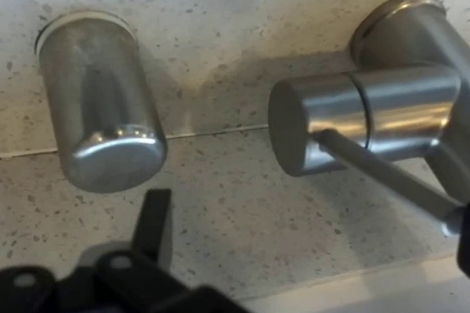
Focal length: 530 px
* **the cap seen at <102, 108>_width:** 4.1 cm.
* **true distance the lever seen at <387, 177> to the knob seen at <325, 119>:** 4.8 cm.
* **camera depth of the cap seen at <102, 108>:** 20.6 cm.
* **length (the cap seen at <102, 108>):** 7.8 cm.
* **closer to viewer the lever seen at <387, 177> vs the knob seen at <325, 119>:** The lever.
